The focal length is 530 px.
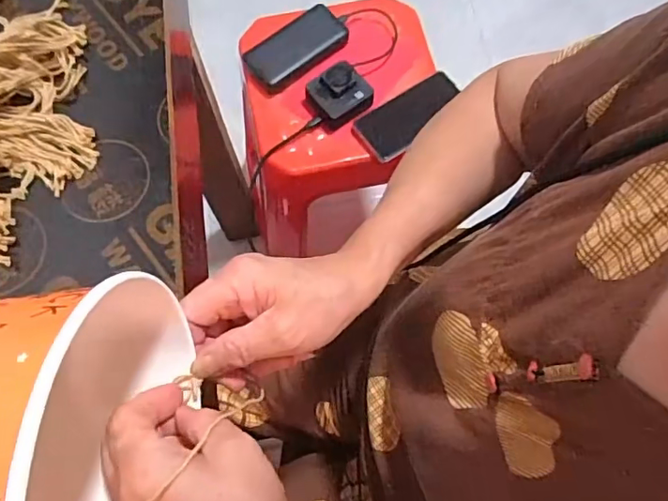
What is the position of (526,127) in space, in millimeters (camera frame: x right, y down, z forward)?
(129, -83, 358)

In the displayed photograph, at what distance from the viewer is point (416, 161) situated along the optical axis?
39.3 cm

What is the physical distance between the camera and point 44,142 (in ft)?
1.190

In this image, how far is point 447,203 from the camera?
382 mm

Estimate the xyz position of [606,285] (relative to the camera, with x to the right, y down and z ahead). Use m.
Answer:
(0.123, 0.016, 0.242)

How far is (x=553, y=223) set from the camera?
0.937 ft

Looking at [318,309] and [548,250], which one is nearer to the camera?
[548,250]

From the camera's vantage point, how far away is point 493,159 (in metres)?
0.391

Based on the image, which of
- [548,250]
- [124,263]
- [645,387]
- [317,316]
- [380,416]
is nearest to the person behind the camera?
[645,387]

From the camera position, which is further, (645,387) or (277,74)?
(277,74)

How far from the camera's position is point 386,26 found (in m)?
0.826

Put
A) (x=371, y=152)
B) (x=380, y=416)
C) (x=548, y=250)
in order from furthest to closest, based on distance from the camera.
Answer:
1. (x=371, y=152)
2. (x=380, y=416)
3. (x=548, y=250)

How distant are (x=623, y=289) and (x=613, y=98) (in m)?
0.114

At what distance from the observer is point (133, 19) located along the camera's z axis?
16.05 inches

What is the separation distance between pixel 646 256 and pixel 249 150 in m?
1.031

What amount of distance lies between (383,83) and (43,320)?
0.674m

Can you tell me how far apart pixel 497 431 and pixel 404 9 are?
731 millimetres

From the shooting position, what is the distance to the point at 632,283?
23.0cm

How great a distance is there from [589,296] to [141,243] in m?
0.267

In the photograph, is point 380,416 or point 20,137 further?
point 380,416

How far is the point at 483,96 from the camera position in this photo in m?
0.410

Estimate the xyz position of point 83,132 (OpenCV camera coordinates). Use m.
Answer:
(-0.177, -0.083, 0.368)

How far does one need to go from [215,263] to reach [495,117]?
880 mm
